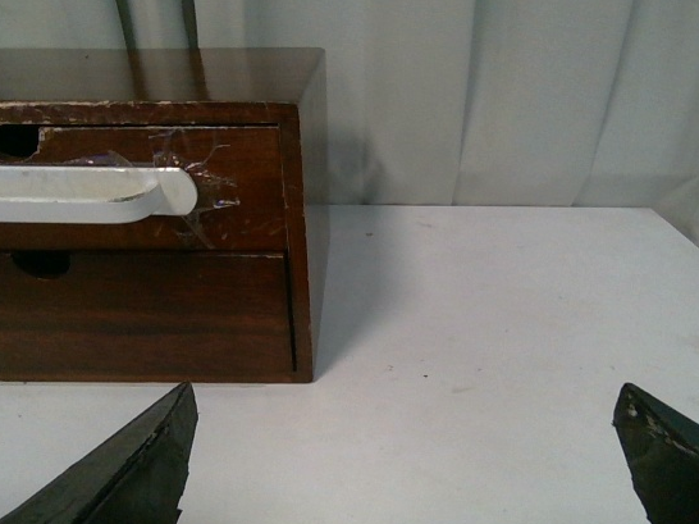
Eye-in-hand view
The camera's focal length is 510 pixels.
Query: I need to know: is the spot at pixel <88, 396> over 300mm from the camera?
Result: Yes.
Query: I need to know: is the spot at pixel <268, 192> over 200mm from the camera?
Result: Yes.
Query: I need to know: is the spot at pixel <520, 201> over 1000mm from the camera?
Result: No.
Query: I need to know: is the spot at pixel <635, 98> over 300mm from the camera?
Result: Yes.
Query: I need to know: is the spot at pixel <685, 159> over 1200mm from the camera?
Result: No.
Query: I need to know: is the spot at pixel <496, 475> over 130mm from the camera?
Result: Yes.
